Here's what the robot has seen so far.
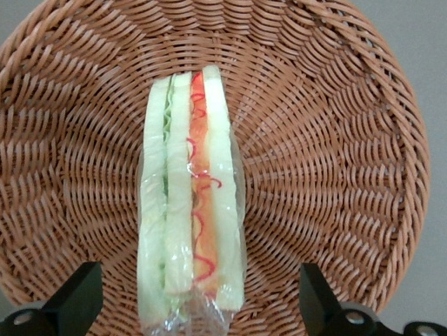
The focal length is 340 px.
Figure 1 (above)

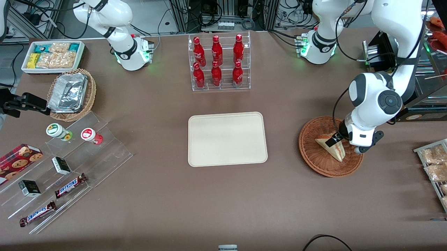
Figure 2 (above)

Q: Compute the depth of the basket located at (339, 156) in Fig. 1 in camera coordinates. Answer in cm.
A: 25.1 cm
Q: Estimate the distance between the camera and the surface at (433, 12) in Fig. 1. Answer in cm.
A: 24.2 cm
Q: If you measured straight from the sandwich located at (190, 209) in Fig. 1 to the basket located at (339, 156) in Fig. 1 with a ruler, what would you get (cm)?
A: 13.9 cm
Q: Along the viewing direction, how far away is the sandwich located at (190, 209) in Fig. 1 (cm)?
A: 16.3 cm
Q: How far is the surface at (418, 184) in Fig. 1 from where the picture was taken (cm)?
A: 20.8 cm
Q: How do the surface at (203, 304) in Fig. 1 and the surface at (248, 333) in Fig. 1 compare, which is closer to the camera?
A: the surface at (203, 304) in Fig. 1
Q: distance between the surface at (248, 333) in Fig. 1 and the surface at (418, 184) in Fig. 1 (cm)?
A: 16.5 cm
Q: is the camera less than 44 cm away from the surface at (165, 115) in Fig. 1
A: yes
